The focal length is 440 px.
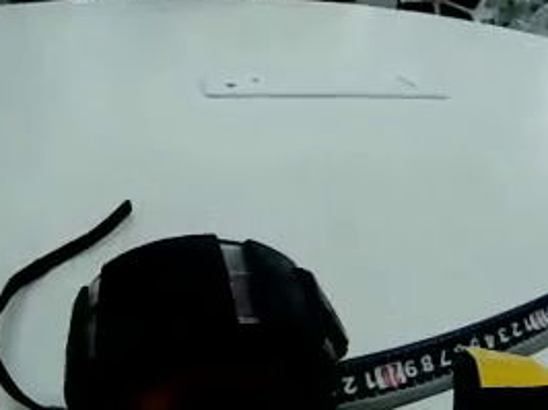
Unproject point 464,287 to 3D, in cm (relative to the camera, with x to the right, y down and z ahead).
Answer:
(10.8, 5.0, 23.2)

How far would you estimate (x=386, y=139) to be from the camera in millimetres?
378

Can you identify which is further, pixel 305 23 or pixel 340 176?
pixel 305 23

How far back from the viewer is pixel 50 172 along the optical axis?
0.913ft

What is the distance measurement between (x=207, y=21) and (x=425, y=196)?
21.05 inches

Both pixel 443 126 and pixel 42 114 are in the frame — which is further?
pixel 443 126

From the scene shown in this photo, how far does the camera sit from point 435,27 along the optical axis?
0.882 metres

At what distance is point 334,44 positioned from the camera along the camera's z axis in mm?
633

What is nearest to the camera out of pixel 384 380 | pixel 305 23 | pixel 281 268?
pixel 281 268

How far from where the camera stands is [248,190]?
0.951 feet

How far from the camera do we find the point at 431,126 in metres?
0.413

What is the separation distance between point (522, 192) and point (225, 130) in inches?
10.06

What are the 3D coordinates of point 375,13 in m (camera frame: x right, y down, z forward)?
(0.246, -0.444, 0.943)

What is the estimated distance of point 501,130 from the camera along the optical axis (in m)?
0.428

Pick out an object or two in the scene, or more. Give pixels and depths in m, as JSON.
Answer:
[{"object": "case", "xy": [207, 357], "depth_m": 0.101}]

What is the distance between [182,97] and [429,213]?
25.1cm

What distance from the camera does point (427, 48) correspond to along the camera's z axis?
0.694m

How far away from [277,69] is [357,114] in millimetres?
141
